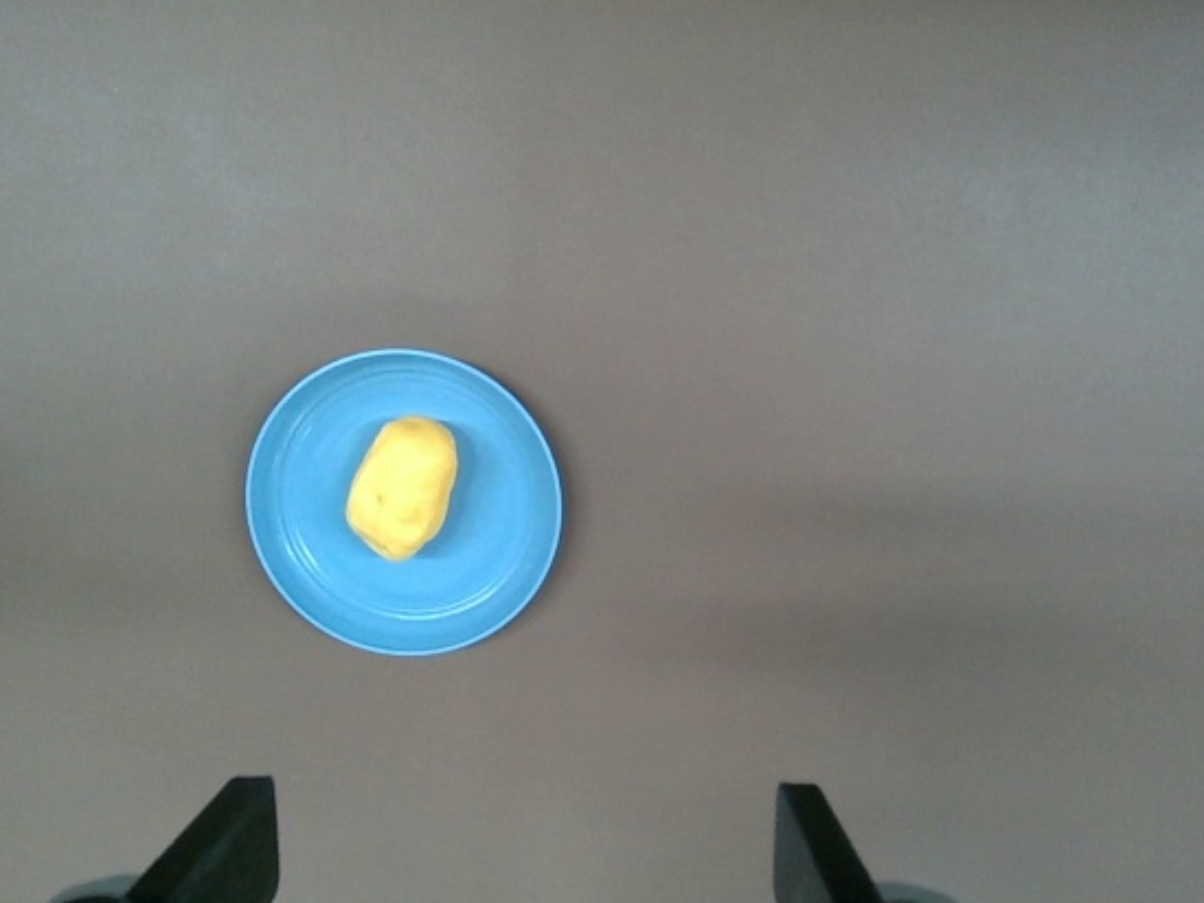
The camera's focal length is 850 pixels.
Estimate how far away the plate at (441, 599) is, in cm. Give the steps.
Physical size ≈ 19.9 cm
Edges: (246, 501), (562, 501)
Size in the image = 562 - 246 = 316 px
Depth = focal length * physical size / size in the image = 850 * 19.9 / 316 = 53.5 cm
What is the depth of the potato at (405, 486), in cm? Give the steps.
Physical size ≈ 8.5 cm
Edges: (375, 548), (437, 424)
Size in the image = sqrt((437 - 375)^2 + (548 - 424)^2) = 139 px
Depth = focal length * physical size / size in the image = 850 * 8.5 / 139 = 52.0 cm
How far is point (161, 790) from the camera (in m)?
0.594
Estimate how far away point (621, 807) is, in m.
0.598
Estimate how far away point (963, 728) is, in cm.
58.6
